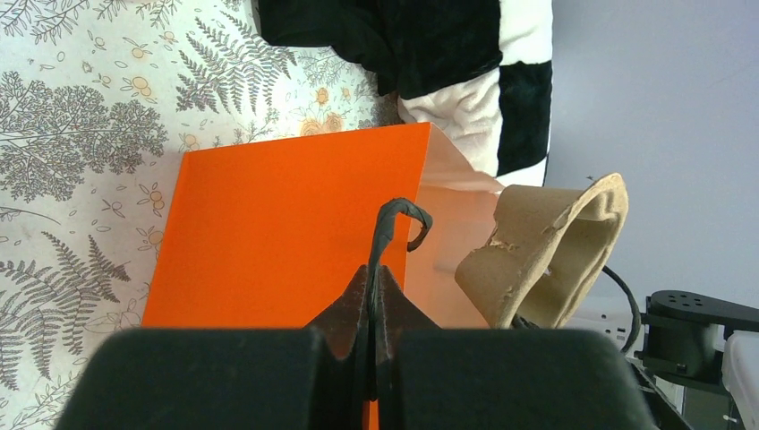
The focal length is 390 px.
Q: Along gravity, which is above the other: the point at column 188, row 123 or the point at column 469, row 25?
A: It's the point at column 469, row 25.
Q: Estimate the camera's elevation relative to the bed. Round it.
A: It's 37 cm up.
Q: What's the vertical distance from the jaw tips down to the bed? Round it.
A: The tips are 27 cm up.
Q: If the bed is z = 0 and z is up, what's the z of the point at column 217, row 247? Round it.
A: It's 11 cm up.
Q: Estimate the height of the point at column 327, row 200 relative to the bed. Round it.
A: It's 20 cm up.
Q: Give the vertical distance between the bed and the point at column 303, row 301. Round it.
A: Its height is 20 cm.
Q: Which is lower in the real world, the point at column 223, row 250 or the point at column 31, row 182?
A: The point at column 31, row 182 is lower.
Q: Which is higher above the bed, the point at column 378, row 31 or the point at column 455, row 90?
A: It's the point at column 455, row 90.
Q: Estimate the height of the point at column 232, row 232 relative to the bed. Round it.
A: Its height is 12 cm.
